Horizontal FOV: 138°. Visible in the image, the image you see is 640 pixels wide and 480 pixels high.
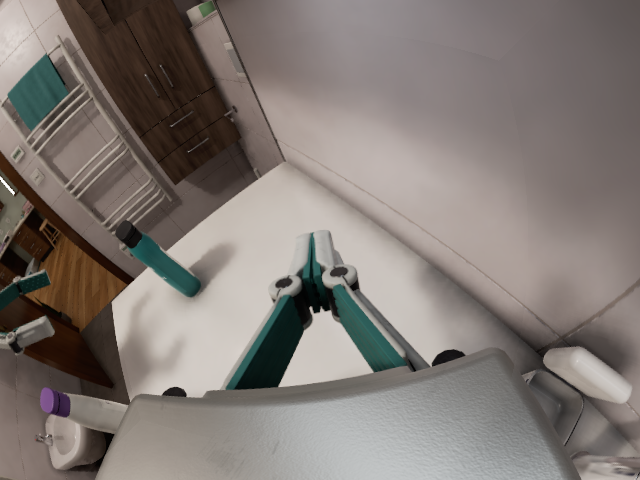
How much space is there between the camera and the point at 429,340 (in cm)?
27.3

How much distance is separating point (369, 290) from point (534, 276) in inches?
7.89

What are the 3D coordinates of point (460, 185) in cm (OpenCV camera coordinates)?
(11.8, -4.6, 19.9)

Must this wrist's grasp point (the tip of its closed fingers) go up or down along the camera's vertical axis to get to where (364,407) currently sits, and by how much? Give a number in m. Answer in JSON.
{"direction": "down", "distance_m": 0.020}

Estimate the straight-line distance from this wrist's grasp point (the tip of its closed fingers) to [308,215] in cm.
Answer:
26.9

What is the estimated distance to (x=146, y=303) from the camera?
41.8 cm

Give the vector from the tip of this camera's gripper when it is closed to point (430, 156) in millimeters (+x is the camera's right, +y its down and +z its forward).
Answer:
(98, -83, 35)

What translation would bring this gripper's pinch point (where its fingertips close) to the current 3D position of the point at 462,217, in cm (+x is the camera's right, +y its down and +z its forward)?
(13.5, -3.2, 4.9)

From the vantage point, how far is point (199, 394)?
296mm

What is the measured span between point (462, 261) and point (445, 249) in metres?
0.025

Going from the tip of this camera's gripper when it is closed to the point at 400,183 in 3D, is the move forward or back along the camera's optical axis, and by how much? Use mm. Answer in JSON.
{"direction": "forward", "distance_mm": 100}

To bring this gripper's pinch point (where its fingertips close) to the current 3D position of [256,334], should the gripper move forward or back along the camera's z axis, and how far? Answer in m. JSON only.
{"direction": "back", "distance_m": 0.076}

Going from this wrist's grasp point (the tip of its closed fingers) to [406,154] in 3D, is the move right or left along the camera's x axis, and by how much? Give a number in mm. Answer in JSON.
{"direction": "right", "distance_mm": 84}

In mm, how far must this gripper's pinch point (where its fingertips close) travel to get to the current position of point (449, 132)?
136

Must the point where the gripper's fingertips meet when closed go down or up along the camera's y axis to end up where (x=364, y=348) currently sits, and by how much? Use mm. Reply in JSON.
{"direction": "down", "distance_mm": 30}

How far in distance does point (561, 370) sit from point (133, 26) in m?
1.611

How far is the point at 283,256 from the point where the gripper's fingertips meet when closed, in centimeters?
23.4

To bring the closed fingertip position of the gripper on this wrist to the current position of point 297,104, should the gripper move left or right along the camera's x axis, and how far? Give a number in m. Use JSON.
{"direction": "left", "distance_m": 0.029}

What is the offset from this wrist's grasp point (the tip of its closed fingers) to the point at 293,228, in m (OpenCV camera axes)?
(-0.041, -0.030, 0.255)

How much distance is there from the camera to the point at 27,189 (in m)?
0.842
